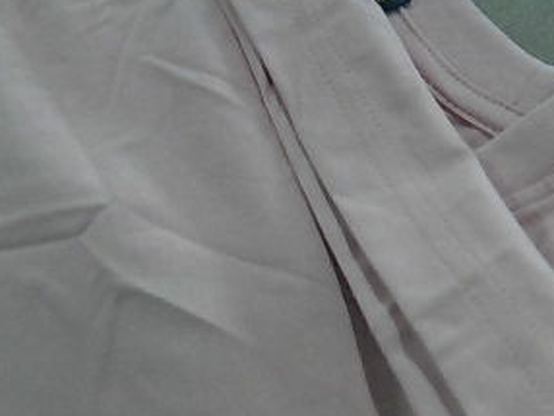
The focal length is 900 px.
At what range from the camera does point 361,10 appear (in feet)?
0.69

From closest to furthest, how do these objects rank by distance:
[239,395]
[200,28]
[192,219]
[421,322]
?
[421,322] → [239,395] → [192,219] → [200,28]

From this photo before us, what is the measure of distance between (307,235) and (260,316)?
0.067 feet

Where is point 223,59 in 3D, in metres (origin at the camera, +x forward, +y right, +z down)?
(0.225, -0.013, -0.036)

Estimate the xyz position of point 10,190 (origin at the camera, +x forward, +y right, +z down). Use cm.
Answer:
(22.3, -6.2, -0.4)

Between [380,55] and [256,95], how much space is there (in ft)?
0.10

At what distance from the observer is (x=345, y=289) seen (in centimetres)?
19.0

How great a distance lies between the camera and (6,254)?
0.22m

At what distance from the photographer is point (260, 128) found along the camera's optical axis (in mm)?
214

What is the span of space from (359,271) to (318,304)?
1.3 centimetres

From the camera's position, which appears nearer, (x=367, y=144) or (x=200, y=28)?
(x=367, y=144)

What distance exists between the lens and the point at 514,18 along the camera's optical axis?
23.5 centimetres

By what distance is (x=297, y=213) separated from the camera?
0.20 m

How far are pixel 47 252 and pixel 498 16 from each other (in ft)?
0.42

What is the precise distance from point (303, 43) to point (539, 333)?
0.301 feet

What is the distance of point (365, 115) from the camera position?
0.20 metres

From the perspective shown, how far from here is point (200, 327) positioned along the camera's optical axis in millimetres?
197

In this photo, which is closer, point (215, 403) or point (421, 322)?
point (421, 322)

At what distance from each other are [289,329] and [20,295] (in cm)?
6.4

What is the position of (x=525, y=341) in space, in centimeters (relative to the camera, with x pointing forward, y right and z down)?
(15.9, 4.5, 2.5)

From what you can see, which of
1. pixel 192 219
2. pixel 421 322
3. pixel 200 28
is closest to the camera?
pixel 421 322

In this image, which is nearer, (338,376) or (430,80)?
(338,376)

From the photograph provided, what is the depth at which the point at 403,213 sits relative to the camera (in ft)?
0.61
